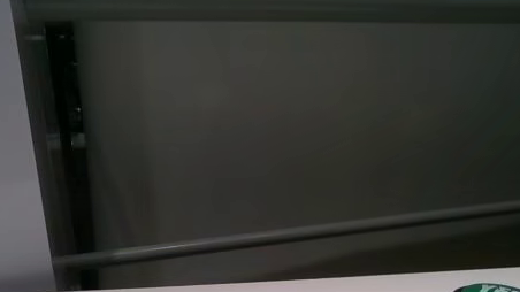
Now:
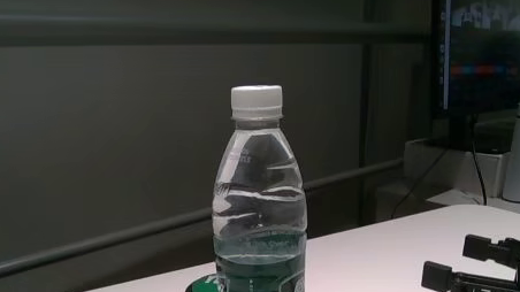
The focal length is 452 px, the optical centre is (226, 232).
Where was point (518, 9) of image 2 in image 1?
out of view
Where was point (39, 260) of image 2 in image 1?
[251, 240]
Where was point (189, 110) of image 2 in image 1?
[415, 102]
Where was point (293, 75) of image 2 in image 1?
out of view
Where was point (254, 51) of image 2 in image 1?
[504, 36]
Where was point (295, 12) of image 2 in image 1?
out of view
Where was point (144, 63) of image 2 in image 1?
[375, 47]
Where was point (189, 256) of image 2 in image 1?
[388, 263]
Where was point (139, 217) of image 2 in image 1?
[343, 213]
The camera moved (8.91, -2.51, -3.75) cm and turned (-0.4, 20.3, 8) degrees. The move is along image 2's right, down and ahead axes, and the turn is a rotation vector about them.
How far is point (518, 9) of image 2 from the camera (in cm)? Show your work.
Match in image 1: out of view, so can't triangulate
Estimated depth ≈ 109.5 cm
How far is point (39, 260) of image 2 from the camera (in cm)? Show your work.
Match in image 1: (251, 240)
Lens distortion: small
With the camera's turn undone = (251, 240) rotated by (0.4, -20.3, -8) degrees = (88, 245)
Disparity in x = 88 - 39 = 49 px
Pixels from centre = 88 - 226 = -138 px
Depth = (focal length × move right - pixels from centre × move ahead) / disparity = (452 × 8.91 - (-138) × (-3.75)) / 49 = (4027.32 - 517.5) / 49 = 3509.82 / 49 = 71.6 cm
